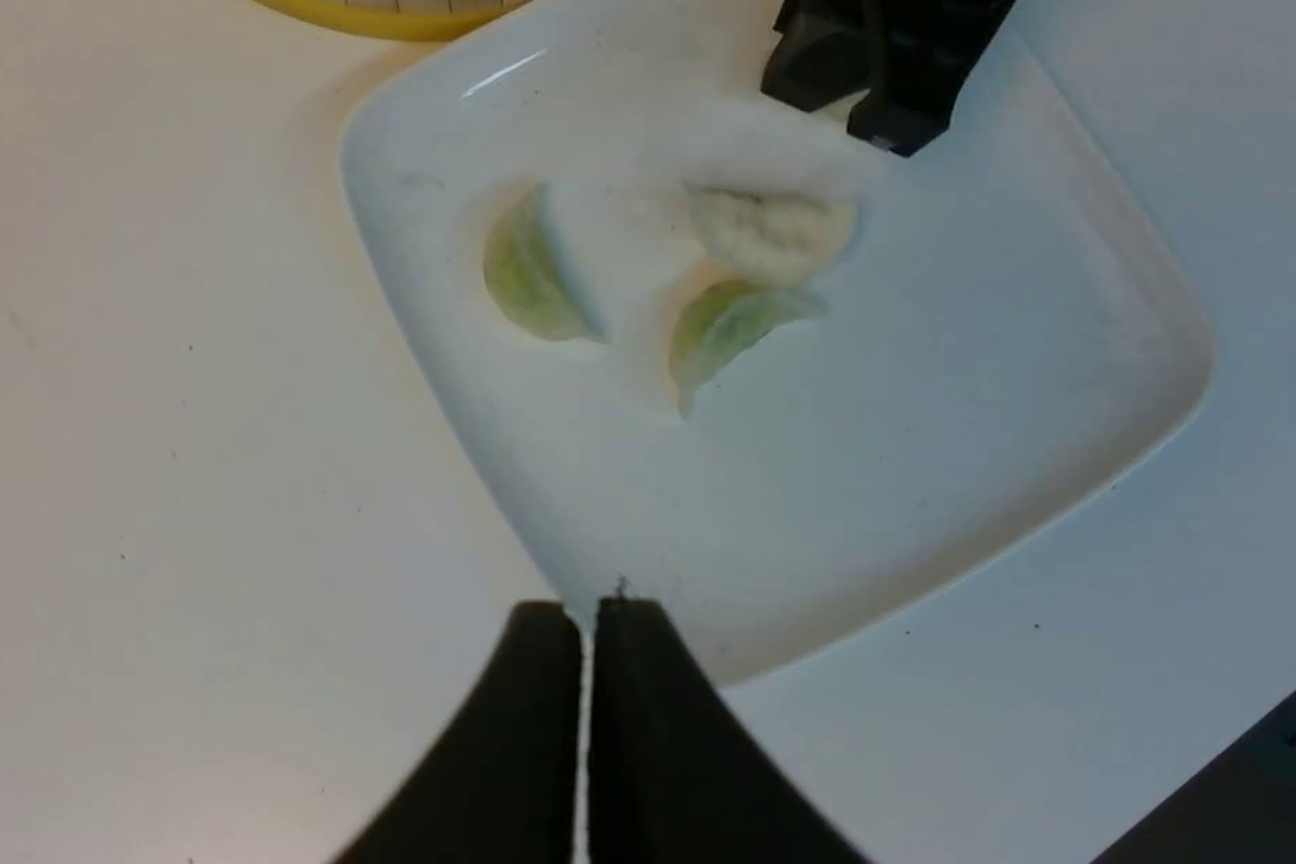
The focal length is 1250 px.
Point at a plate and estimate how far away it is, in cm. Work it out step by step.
Position in the image: (928, 416)
Opposite edges: (466, 447), (1065, 105)
Size in pixels = √((1065 − 466)² + (447 − 105)²) = 690 px
Real size ≈ 24.2 cm
Depth = focal length × real size / size in pixels = 1250 × 24.2 / 690 = 43.8 cm
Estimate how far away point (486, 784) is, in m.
0.08
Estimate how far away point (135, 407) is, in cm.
41.2
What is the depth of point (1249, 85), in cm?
46.0
